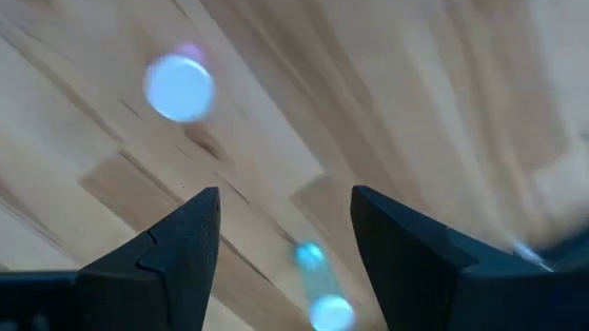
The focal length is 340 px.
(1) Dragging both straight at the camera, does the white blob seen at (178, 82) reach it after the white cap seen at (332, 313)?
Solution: no
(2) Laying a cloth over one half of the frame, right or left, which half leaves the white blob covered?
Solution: left
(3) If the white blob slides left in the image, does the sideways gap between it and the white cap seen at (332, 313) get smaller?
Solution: no
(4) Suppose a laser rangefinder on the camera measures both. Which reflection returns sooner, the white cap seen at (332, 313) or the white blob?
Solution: the white blob
